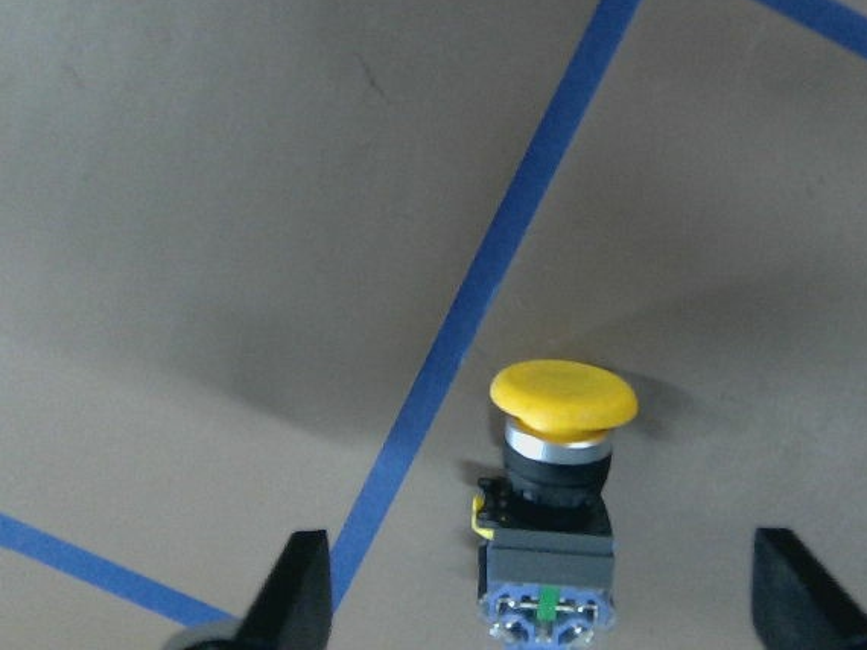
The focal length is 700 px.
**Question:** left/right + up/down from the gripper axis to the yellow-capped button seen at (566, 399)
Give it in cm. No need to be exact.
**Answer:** right by 1, up by 3

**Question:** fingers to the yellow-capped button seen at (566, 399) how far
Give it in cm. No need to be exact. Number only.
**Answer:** 3

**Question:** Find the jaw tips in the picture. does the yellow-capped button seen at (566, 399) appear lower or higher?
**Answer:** higher

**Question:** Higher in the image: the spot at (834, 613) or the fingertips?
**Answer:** the fingertips

